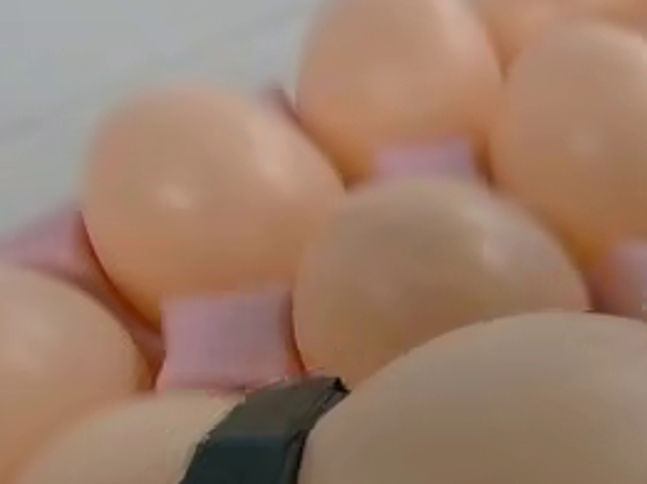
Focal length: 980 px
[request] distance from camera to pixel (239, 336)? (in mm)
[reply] about 142mm
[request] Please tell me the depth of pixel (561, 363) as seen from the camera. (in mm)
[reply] about 75mm
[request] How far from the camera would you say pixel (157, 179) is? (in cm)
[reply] about 15.0cm
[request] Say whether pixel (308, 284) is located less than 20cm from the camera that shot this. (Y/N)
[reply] Y
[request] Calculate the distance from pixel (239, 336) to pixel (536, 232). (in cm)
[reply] about 4.4cm
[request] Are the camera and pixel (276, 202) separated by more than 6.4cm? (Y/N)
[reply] Y
